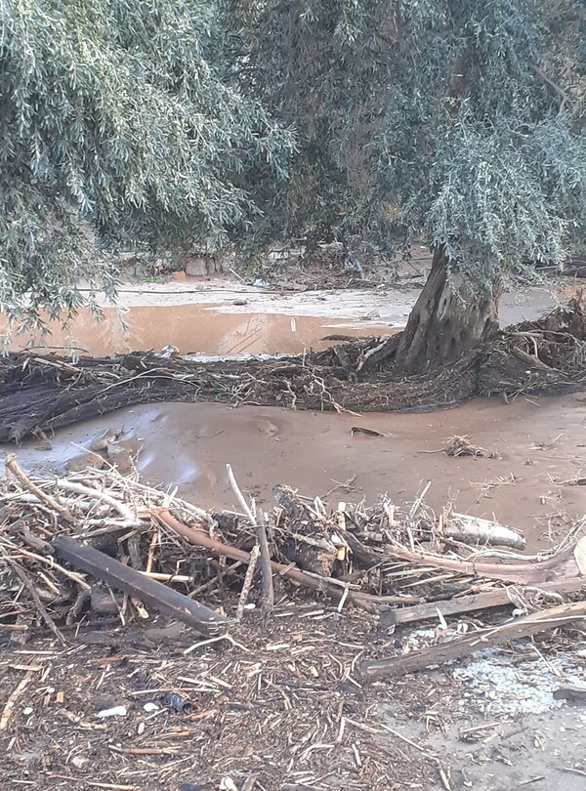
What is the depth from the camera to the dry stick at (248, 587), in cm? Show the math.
Edges: (257, 543), (237, 621)
True size parallel to the image plane ≈ 39.3 cm
Apparent size = √((257 - 237)² + (621 - 543)²) = 81 px
Focal length ≈ 740 px
Distance = focal length · true size / apparent size = 740 · 39.3 / 81 = 359.0 cm
